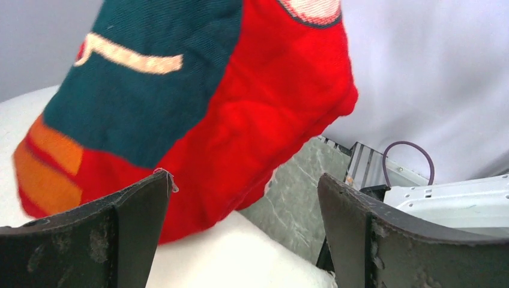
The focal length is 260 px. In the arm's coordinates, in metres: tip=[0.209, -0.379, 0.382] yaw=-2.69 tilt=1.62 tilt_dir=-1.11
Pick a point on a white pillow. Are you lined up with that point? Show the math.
White pillow: at (228, 257)
Where the gripper would land if it went straight down: (210, 273)
Error right in the picture: about 0.021 m
Error up in the picture: about 0.022 m
Picture right, in the arm's axes = (cos(yaw), sin(yaw)) = (cos(-2.69), sin(-2.69)) = (-0.900, -0.436)
Picture up, in the arm's axes = (-sin(yaw), cos(yaw)) = (0.436, -0.900)
Move = error right * picture right + error up * picture up = 0.021 * (-0.900, -0.436) + 0.022 * (0.436, -0.900) = (-0.009, -0.029) m
Goal = tip + move = (0.209, -0.379) + (-0.009, -0.029) = (0.200, -0.408) m
Length of the move = sqrt((-0.009)^2 + (-0.029)^2) = 0.030 m
Lined up (within 0.02 m)? 0.030 >= 0.02, so no
